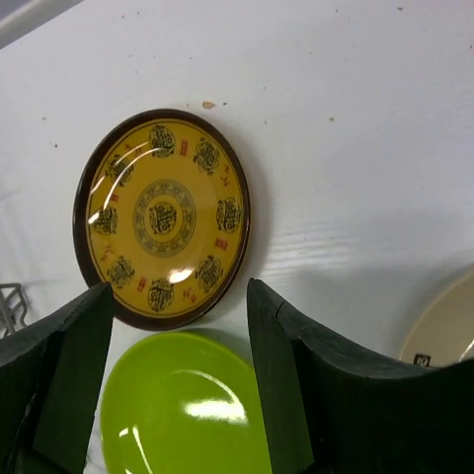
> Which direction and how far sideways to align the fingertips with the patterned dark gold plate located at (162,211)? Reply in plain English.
Something like 1.6 centimetres left.
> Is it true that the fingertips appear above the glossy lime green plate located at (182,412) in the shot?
Yep.
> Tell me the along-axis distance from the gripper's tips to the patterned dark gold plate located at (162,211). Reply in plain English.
About 11.1 centimetres.
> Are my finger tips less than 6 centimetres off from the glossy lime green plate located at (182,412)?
nope
